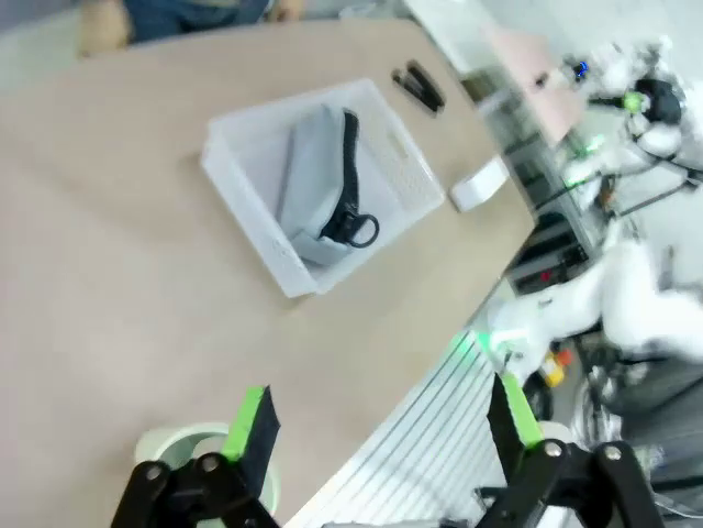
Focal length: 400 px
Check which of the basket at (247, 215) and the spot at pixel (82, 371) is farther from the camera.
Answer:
The basket at (247, 215) is the more distant one.
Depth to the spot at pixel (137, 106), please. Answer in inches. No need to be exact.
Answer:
About 16 in.
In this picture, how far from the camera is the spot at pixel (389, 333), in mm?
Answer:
About 543 mm.
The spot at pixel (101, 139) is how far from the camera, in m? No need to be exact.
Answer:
It's roughly 0.36 m from the lens.
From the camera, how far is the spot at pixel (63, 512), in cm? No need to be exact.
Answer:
25 cm from the camera.
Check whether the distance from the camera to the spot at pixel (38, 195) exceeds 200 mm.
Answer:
yep
